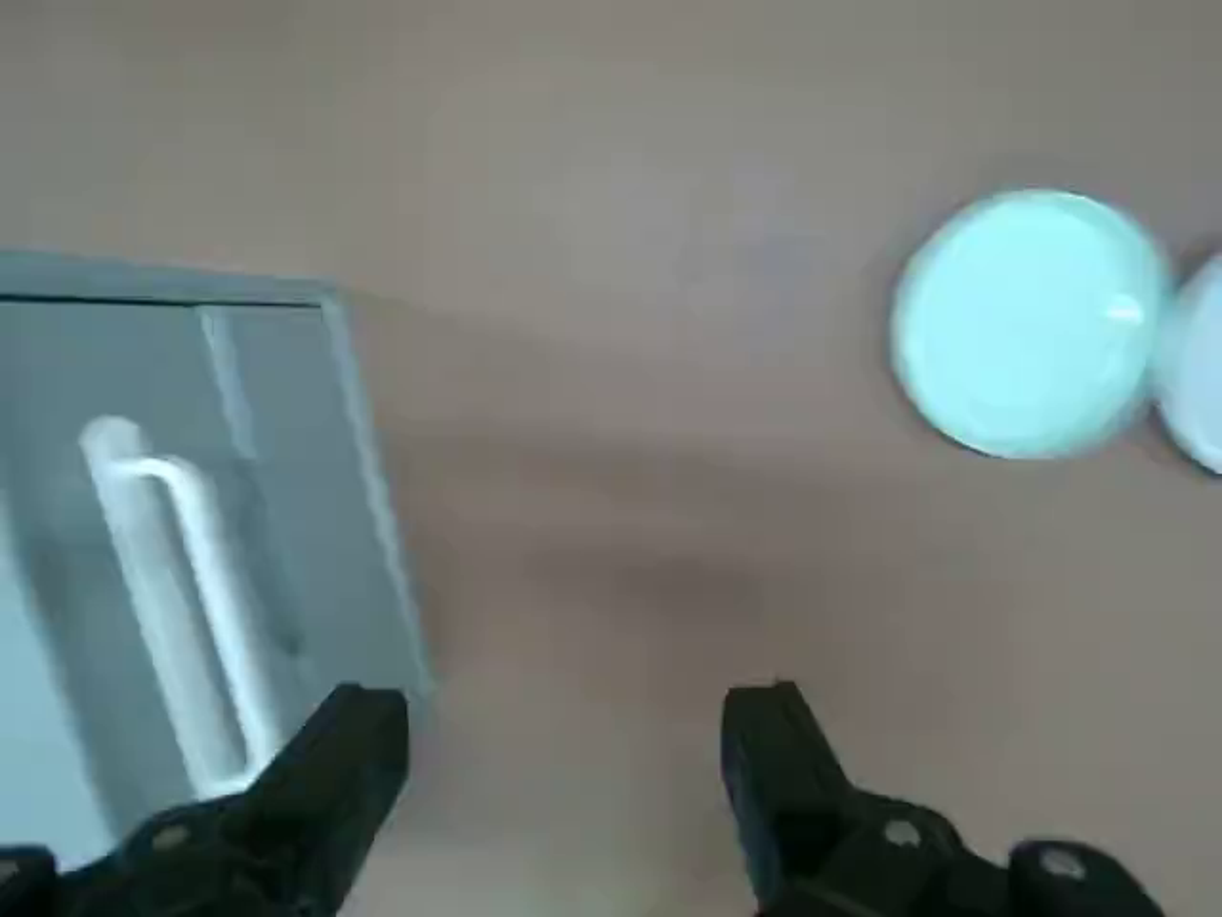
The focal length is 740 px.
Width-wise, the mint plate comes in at 18.7 cm.
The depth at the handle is 34.6 cm.
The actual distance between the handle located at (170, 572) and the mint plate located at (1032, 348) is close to 56.6 cm.
